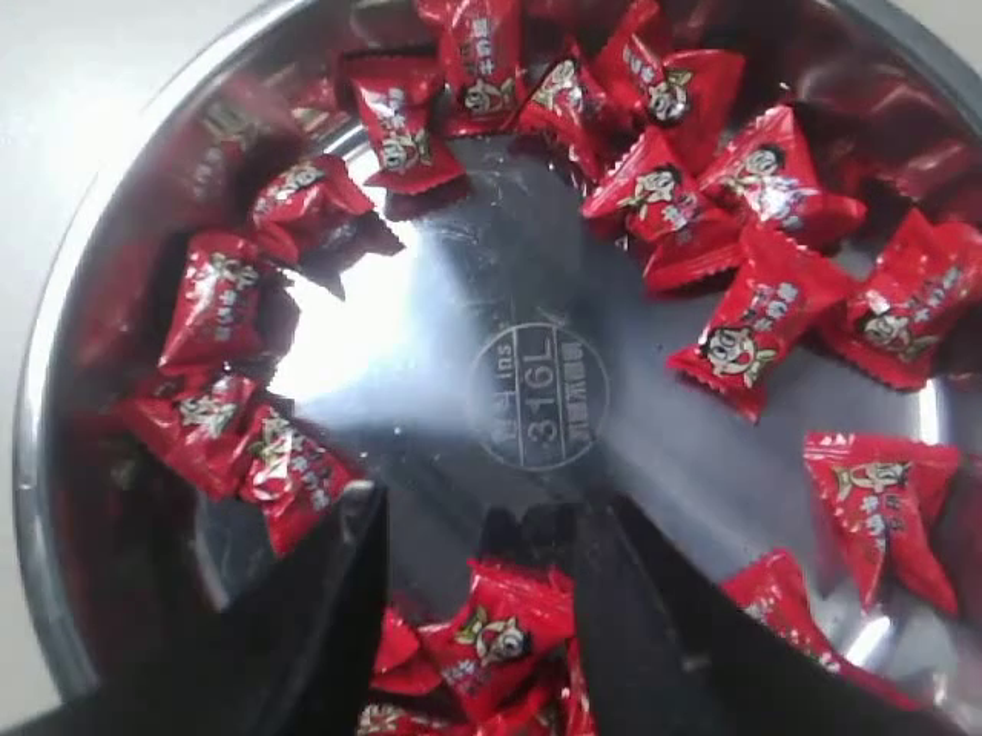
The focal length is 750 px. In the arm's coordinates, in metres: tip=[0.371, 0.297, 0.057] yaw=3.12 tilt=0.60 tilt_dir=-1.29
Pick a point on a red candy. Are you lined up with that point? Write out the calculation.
Red candy: pixel (881, 486)
Where the gripper would land if it went straight down: (535, 522)
Gap right in the picture ~ 0.075 m
Gap up in the picture ~ 0.010 m
Picture right, in the arm's axes = (cos(yaw), sin(yaw)) = (cos(3.12), sin(3.12)) = (-1.000, 0.022)
Picture up, in the arm's axes = (-sin(yaw), cos(yaw)) = (-0.022, -1.000)
Move = gap right * picture right + gap up * picture up = 0.075 * (-1.000, 0.022) + 0.010 * (-0.022, -1.000) = (-0.075, -0.008) m
New position = tip + move = (0.371, 0.297) + (-0.075, -0.008) = (0.296, 0.289) m
Length of the move = sqrt((-0.075)**2 + (-0.008)**2) = 0.075 m
Lined up (within 0.02 m)? 0.075 >= 0.02, so no
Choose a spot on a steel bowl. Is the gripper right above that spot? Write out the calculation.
Steel bowl: pixel (404, 338)
Where the gripper would land if it went straight down: (535, 522)
Gap right in the picture ~ -0.036 m
Gap up in the picture ~ 0.048 m
Picture right, in the arm's axes = (cos(yaw), sin(yaw)) = (cos(3.12), sin(3.12)) = (-1.000, 0.022)
Picture up, in the arm's axes = (-sin(yaw), cos(yaw)) = (-0.022, -1.000)
Move = gap right * picture right + gap up * picture up = -0.036 * (-1.000, 0.022) + 0.048 * (-0.022, -1.000) = (0.035, -0.049) m
New position = tip + move = (0.371, 0.297) + (0.035, -0.049) = (0.406, 0.248) m
Length of the move = sqrt(0.035**2 + (-0.049)**2) = 0.060 m
Lined up (within 0.02 m)? 0.060 >= 0.02, so no
